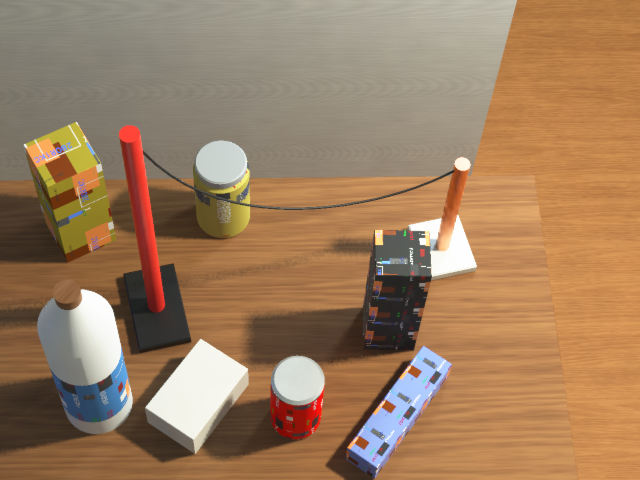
farthest of the can seen at (296, 397) and the spot at (578, 192) = spot at (578, 192)
farthest of the spot at (113, 31) and the box seen at (396, 289) = spot at (113, 31)
farthest of the spot at (86, 214) and the spot at (302, 33) = spot at (302, 33)
the spot at (142, 212) z distance from camera (m) = 1.48
